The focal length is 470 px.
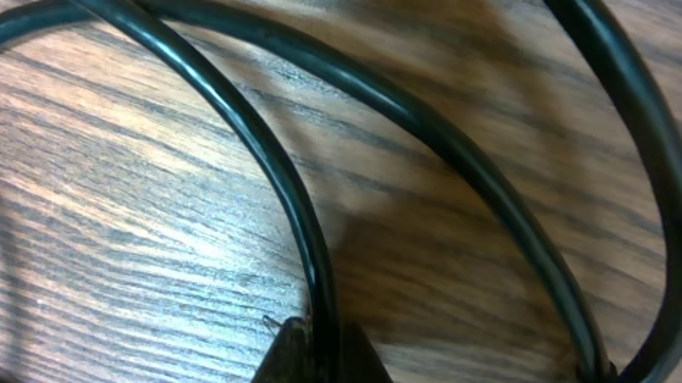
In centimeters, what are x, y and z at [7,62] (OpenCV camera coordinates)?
(-6.7, -2.6, 9.1)

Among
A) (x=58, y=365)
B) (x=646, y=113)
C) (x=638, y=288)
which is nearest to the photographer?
(x=646, y=113)

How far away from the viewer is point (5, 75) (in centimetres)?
9.2

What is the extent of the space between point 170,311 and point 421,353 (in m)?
0.06

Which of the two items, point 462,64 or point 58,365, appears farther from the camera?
point 58,365

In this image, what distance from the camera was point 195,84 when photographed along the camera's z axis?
0.265ft

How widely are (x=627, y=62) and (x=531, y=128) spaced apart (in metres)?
0.02

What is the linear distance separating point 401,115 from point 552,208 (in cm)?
3.4

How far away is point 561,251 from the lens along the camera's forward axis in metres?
0.09

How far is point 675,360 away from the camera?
8.8 cm

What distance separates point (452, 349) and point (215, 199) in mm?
60

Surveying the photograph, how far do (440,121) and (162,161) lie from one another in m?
0.06

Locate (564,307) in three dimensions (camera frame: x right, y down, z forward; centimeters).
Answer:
(4.3, 2.2, 9.0)

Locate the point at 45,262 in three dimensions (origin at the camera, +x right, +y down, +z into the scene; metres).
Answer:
(-0.068, 0.016, 0.107)

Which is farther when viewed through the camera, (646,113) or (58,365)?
(58,365)

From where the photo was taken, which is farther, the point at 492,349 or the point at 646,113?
the point at 492,349

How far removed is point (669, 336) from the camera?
0.279 feet

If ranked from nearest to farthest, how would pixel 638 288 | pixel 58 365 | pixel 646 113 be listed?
pixel 646 113 → pixel 638 288 → pixel 58 365

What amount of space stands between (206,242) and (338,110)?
0.132 ft

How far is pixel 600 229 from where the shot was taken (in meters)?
0.09

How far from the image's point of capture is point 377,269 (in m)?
0.10

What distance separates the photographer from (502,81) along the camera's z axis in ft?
0.27

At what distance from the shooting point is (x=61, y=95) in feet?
0.30
